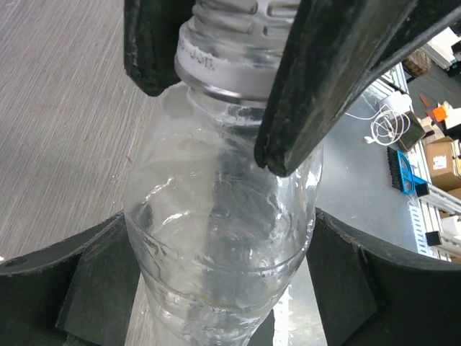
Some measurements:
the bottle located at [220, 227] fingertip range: 7.2 cm
